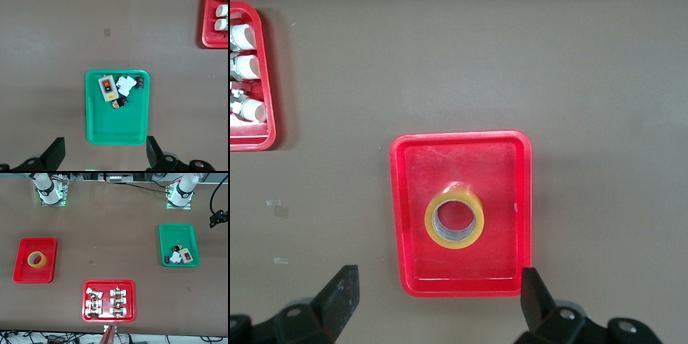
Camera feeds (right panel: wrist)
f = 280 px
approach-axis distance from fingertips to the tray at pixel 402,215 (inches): 15.1
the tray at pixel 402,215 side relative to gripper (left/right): left
